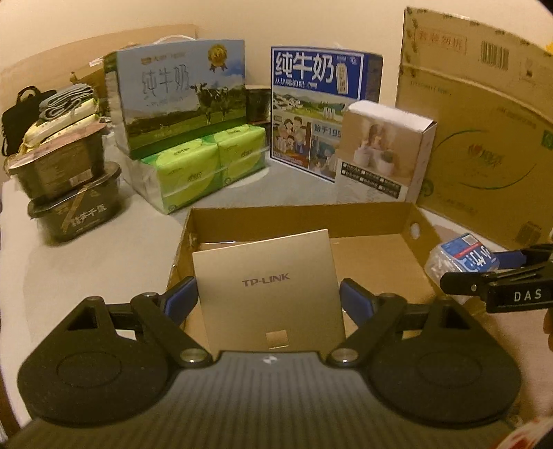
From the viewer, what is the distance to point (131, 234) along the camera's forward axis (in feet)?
1.261

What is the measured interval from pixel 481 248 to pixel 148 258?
408 mm

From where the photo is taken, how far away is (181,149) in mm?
435

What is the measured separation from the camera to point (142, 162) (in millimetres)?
399

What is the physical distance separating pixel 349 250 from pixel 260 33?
130.2 centimetres

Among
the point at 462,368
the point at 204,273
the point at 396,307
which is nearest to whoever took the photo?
the point at 462,368

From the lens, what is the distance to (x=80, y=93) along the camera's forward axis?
727 millimetres

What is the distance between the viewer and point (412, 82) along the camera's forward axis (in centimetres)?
36.2

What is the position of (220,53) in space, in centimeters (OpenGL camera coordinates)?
(-9.6, 31.9, -41.8)

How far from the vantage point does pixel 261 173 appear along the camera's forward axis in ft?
1.813

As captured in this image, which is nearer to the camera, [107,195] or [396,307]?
[396,307]

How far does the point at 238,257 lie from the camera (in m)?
0.143

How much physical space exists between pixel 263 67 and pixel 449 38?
1.142 m

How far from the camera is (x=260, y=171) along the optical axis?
560mm

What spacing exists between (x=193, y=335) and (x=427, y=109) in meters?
0.496

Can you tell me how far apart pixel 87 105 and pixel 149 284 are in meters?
0.892

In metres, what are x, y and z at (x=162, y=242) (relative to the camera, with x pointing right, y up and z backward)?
(-0.165, -0.036, -0.372)

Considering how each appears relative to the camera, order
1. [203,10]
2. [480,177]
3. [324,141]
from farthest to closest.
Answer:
[203,10], [324,141], [480,177]

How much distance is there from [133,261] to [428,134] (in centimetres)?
47.6

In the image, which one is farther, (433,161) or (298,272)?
(433,161)

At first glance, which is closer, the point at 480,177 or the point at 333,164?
the point at 480,177

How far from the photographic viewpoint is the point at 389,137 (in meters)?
0.327

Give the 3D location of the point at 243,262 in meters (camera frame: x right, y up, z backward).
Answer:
(-0.015, -0.024, -0.142)
